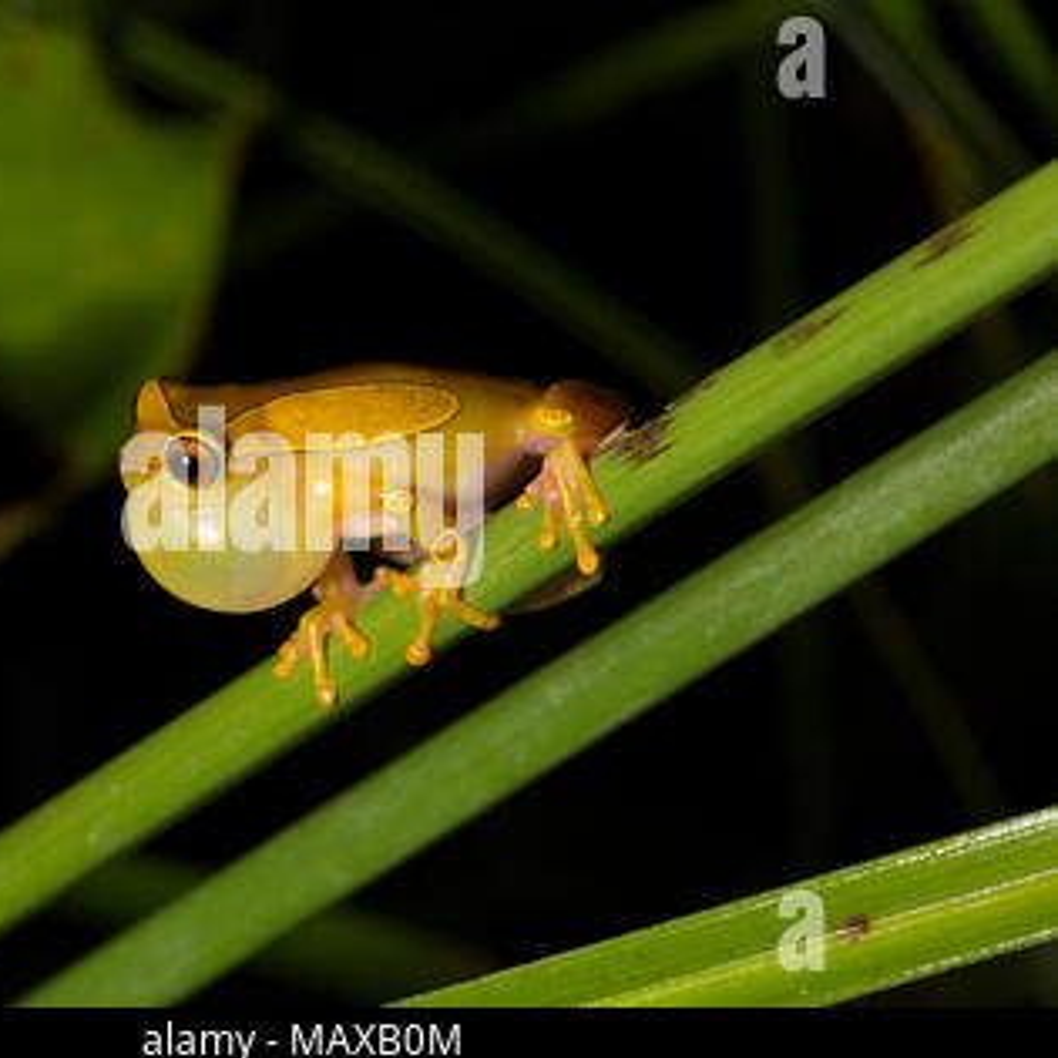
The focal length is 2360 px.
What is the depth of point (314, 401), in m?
0.103
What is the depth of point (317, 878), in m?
0.099
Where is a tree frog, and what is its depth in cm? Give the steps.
Pixel: (350, 488)
Edges: (129, 515), (619, 428)
Size in the image = √((619 - 129)² + (515 - 428)²) = 498 px
True size ≈ 2.2 cm
Distance = focal length × true size / size in the image = 2360 × 2.2 / 498 = 10.4 cm
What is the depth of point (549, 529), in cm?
9.2
